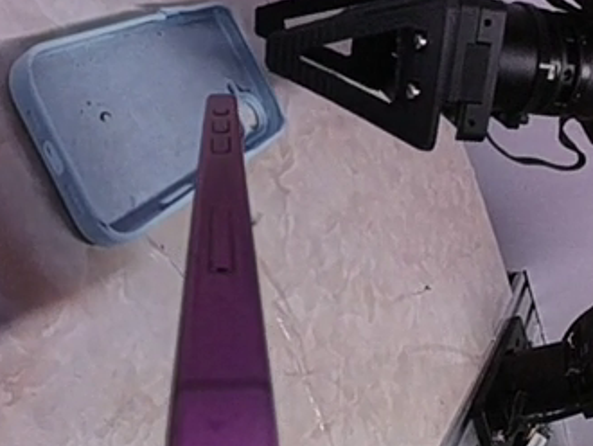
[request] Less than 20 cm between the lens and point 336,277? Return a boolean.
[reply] false
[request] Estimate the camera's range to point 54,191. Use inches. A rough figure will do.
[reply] 8 in
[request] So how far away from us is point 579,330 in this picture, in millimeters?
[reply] 526 mm
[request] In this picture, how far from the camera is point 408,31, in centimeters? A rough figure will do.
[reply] 25 cm
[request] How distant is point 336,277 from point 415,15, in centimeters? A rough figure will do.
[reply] 16 cm
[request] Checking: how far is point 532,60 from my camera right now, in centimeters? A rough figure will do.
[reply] 28 cm
